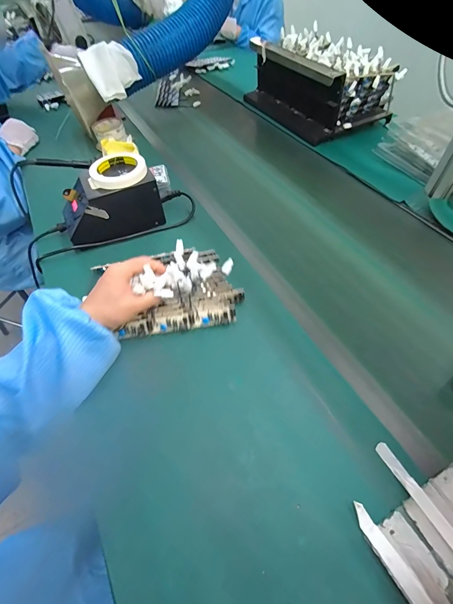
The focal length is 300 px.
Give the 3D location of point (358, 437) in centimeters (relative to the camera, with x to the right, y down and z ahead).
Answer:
(15.9, 16.4, 36.0)

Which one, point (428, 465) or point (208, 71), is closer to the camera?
point (428, 465)

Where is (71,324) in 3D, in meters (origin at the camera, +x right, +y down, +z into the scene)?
(-0.191, 0.028, 0.365)

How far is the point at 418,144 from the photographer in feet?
2.370

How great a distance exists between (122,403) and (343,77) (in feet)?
2.877

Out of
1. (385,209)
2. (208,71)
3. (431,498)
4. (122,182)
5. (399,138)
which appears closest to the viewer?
(431,498)

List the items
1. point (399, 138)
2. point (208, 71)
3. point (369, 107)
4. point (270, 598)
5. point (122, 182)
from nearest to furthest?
point (270, 598) → point (122, 182) → point (399, 138) → point (369, 107) → point (208, 71)

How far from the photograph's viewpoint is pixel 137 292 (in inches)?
16.34

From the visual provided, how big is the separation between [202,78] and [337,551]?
158.2 centimetres

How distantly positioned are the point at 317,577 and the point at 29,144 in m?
1.145

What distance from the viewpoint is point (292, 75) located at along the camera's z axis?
891 millimetres

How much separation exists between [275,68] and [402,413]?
104.4 cm

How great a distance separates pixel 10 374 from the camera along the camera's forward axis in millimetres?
346

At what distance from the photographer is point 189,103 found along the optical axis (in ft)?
3.478

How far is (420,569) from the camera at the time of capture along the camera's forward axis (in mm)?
289

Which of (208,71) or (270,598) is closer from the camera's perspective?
(270,598)

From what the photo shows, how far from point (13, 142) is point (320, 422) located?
104.0cm

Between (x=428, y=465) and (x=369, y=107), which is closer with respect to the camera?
(x=428, y=465)

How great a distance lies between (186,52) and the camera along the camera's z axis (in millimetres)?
902

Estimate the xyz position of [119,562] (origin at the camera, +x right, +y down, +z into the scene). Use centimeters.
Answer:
(-11.7, 28.6, 32.7)

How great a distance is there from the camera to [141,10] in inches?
52.82

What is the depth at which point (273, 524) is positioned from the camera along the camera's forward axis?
326 mm

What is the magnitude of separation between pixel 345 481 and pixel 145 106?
1208 mm
